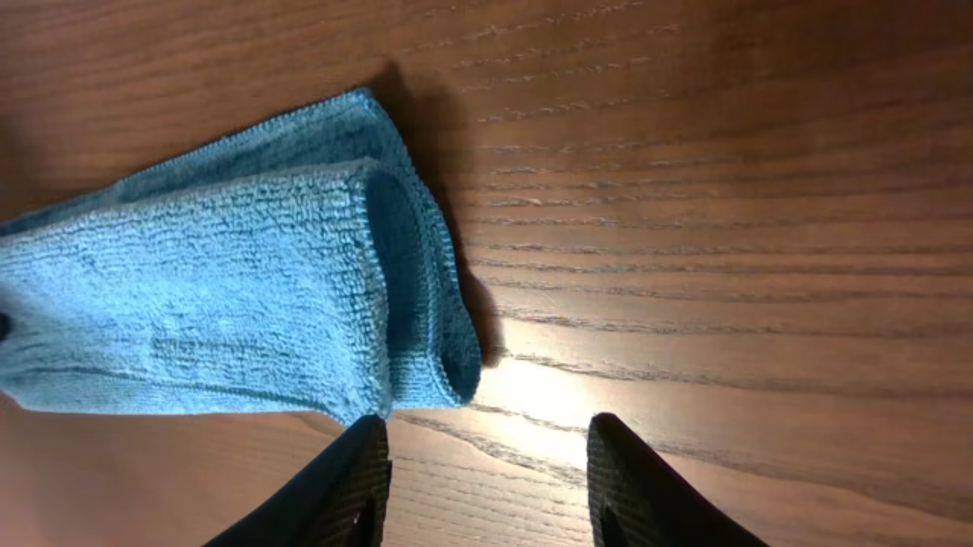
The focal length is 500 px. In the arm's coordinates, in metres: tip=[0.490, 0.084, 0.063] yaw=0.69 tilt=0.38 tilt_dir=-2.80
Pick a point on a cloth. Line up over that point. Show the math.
Cloth: at (234, 286)
Where the gripper would land: (563, 315)
Offset right in the picture ≈ -0.108 m
Offset up in the picture ≈ 0.005 m
Picture right, in the arm's axes = (cos(yaw), sin(yaw)) = (cos(0.69), sin(0.69)) = (0.771, 0.637)
Picture up, in the arm's axes = (-sin(yaw), cos(yaw)) = (-0.637, 0.771)
Move = offset right · picture right + offset up · picture up = -0.108 · (0.771, 0.637) + 0.005 · (-0.637, 0.771) = (-0.086, -0.065) m
Target = tip + move = (0.490, 0.084) + (-0.086, -0.065) = (0.404, 0.019) m
Length of the move = √((-0.086)² + (-0.065)²) = 0.108 m
Already lined up (within 0.02 m)? 0.108 ≥ 0.02, so no
